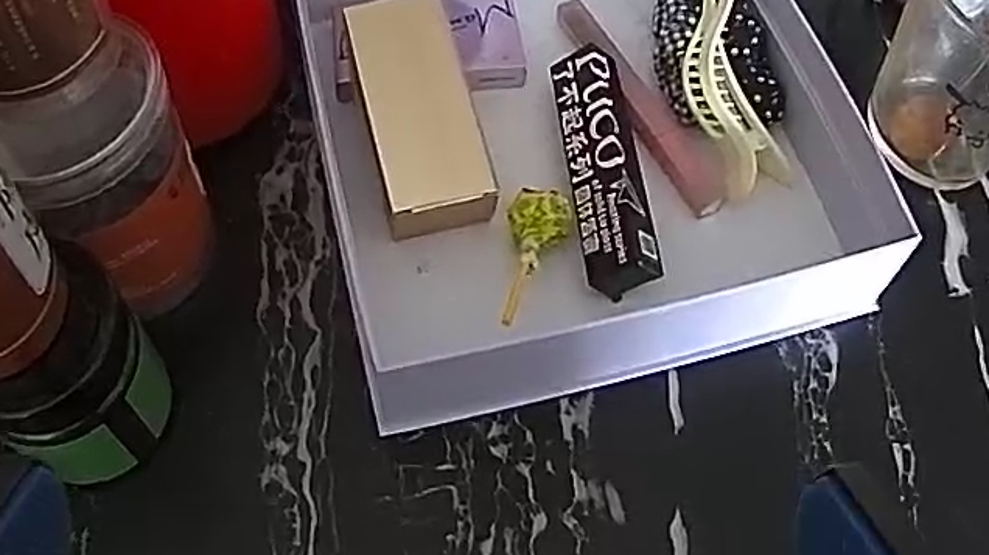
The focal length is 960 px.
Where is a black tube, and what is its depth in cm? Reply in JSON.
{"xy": [601, 181], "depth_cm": 40.2}
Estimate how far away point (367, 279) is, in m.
0.404
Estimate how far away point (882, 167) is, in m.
0.365
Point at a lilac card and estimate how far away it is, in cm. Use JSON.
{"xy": [487, 36], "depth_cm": 45.7}
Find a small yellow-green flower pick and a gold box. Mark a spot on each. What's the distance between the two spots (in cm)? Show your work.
Small yellow-green flower pick: pixel (534, 235), depth ≈ 39.2 cm
Gold box: pixel (417, 118), depth ≈ 39.6 cm
Difference in the image plane ≈ 6.8 cm
Depth difference = 39.6 − 39.2 = 0.4 cm
Straight-line distance = √(difference in the image plane² + depth difference²) = √(6.8² + 0.4²) = 6.8 cm
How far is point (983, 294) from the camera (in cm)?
39.3
